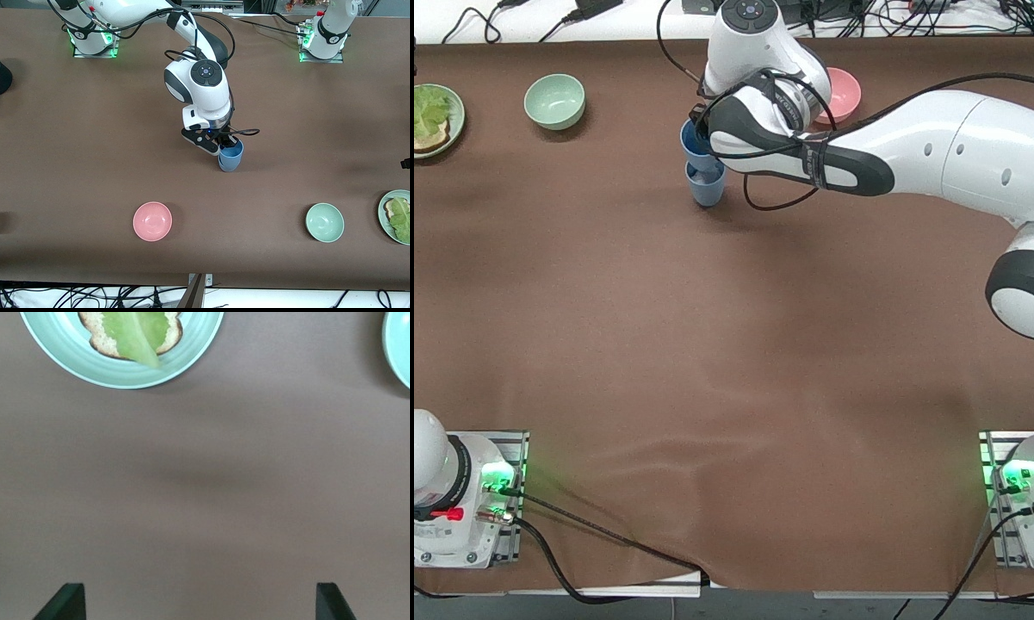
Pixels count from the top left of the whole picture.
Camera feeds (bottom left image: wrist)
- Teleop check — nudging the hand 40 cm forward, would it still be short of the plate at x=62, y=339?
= No
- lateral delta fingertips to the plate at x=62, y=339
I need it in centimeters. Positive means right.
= -15.1
